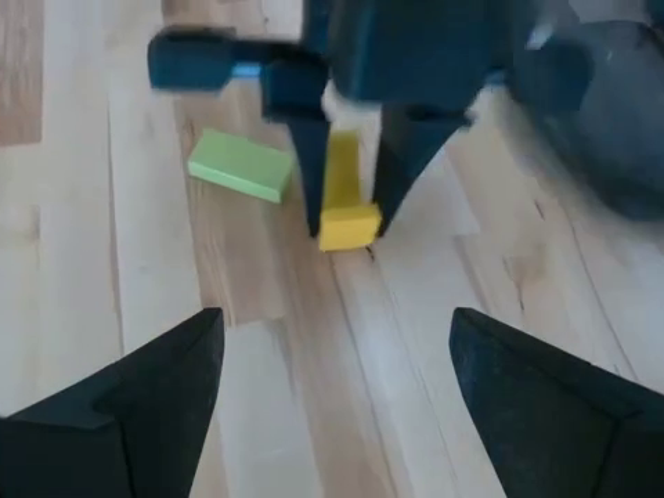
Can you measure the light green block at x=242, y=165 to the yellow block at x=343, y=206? The distance is about 7.2 cm.
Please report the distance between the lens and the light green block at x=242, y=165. The camera is 27.0 cm from the light green block at x=242, y=165.
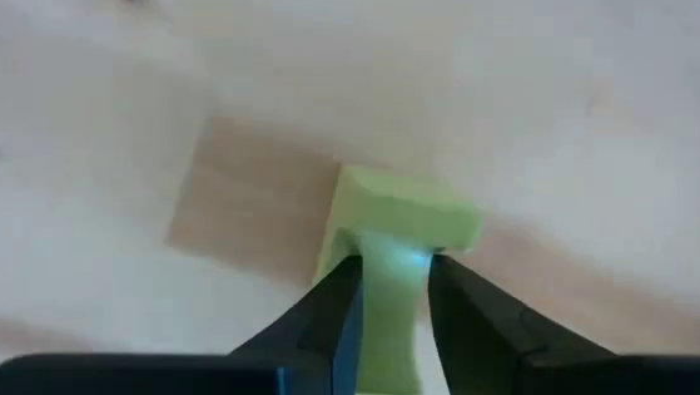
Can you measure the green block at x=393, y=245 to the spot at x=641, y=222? The distance is about 10.1 cm.
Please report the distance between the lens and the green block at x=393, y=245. The camera is 12.2 cm from the green block at x=393, y=245.
